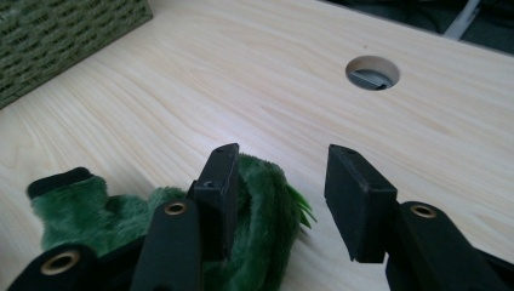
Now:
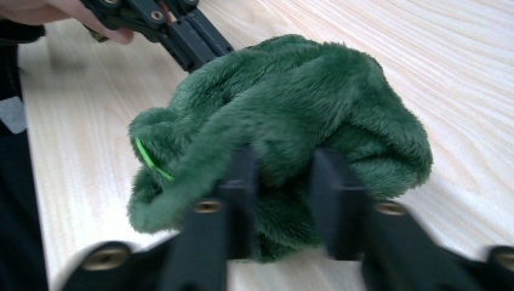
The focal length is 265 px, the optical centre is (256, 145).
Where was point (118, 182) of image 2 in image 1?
out of view
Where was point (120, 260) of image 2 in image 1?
on the gripper
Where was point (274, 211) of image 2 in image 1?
moved
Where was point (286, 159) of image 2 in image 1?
moved
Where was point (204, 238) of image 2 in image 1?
on the gripper
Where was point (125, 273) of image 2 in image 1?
on the gripper
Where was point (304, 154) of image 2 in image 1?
moved
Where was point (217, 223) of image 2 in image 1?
on the gripper
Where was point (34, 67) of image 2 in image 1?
out of view
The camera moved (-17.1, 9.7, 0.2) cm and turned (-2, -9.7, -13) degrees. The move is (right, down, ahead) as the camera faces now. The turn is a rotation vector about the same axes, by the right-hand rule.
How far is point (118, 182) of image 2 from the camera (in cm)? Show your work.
Match in image 1: out of view, so can't triangulate
Depth by eye ≈ 19.2 cm
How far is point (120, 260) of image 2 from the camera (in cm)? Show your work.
Match in image 1: it moves with the camera, so can't triangulate
Depth by eye ≈ 5.5 cm
